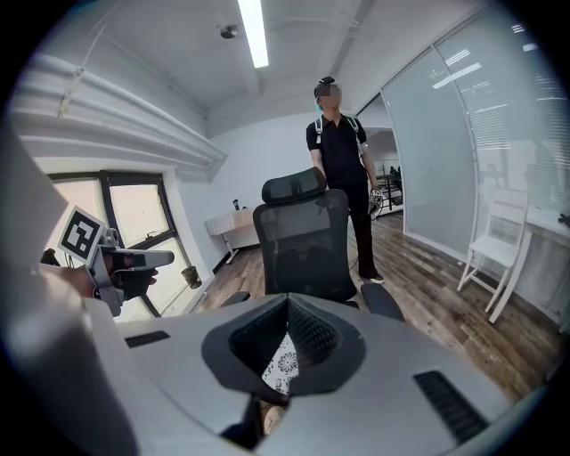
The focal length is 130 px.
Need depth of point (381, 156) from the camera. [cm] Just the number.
242.9
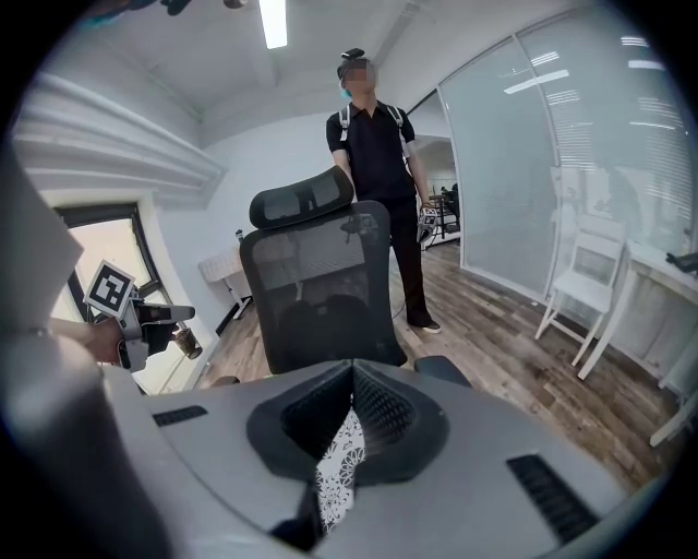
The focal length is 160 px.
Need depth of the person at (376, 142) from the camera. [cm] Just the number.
66.9
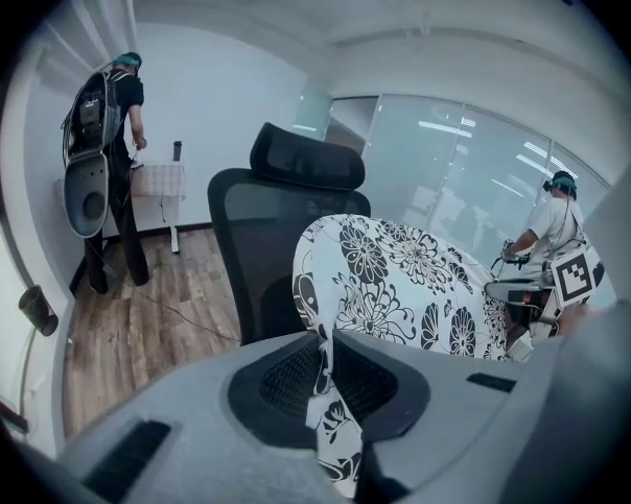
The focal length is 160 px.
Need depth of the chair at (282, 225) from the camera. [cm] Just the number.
39.5
